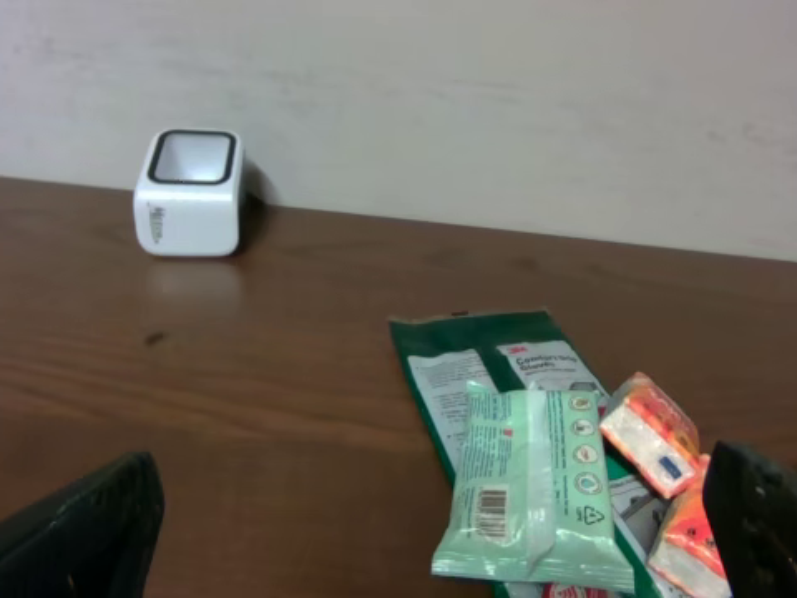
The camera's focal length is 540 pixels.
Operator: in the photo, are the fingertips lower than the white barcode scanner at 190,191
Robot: Yes.
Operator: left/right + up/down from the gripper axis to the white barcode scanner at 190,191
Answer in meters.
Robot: The sideways and vertical offset from the gripper's axis to the white barcode scanner at 190,191 is 0.207 meters to the left and 0.040 meters down.
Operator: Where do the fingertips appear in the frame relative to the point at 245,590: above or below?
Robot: In the frame, the fingertips are above the point at 245,590.
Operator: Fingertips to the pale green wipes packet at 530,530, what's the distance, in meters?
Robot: About 0.169 meters from the pale green wipes packet at 530,530.
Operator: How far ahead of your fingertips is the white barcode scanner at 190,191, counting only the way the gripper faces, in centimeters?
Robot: Something like 39.2 centimeters.
